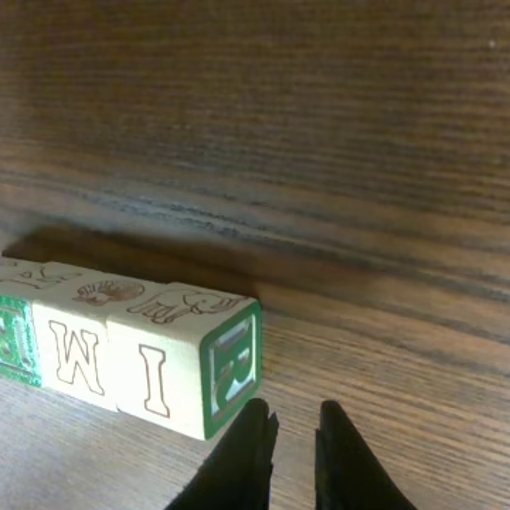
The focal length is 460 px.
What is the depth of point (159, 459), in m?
0.174
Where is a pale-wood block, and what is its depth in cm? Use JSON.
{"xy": [72, 310], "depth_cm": 12.7}
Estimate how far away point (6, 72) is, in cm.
15.9
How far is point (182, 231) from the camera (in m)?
0.141
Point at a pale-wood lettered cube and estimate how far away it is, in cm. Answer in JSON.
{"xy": [186, 340], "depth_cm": 11.1}
